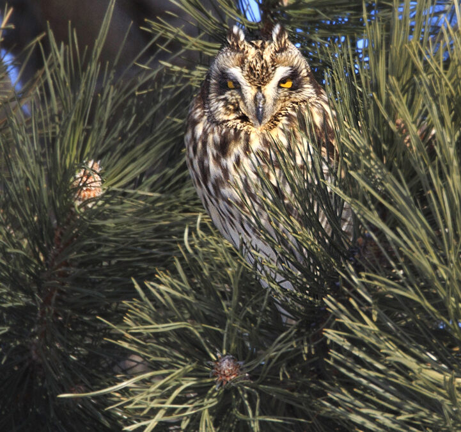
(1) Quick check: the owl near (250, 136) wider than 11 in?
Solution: Nope.
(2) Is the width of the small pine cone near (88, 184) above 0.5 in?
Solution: Yep.
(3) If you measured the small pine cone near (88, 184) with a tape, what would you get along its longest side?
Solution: Approximately 1.6 in.
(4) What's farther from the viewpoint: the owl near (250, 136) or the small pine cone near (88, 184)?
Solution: The owl.
